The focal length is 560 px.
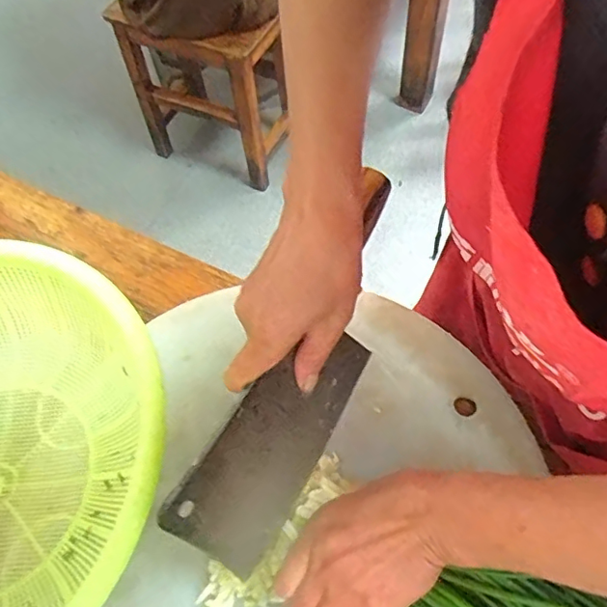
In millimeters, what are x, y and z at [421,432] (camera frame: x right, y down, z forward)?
(98, 108, 463)

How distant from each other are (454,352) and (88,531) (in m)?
0.32

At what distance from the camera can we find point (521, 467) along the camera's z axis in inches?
17.30

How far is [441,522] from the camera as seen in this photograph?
0.32 m

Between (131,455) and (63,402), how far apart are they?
0.09 m

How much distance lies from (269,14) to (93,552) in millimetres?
1152

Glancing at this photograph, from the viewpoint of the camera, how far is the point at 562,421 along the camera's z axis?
39.3 centimetres

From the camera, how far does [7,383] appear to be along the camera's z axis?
1.584ft

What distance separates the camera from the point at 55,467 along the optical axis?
0.46 meters

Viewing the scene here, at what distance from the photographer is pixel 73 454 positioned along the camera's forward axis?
1.501 feet

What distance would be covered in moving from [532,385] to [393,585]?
164mm

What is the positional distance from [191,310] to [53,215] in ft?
0.71

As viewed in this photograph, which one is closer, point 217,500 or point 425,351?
point 217,500

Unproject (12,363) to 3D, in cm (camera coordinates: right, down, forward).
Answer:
(-25.2, 5.2, 48.3)

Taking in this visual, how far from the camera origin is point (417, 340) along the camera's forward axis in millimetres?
490

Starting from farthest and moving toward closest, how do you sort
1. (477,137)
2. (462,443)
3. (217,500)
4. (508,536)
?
(462,443), (217,500), (508,536), (477,137)

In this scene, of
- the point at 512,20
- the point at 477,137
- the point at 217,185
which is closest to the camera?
the point at 512,20

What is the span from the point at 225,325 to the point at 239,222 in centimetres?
109.7

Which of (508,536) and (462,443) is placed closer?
(508,536)

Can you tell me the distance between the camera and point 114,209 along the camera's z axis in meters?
1.50

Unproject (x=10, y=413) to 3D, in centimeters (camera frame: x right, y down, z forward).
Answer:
(-25.1, 9.4, 47.9)

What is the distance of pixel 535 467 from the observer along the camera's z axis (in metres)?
0.43
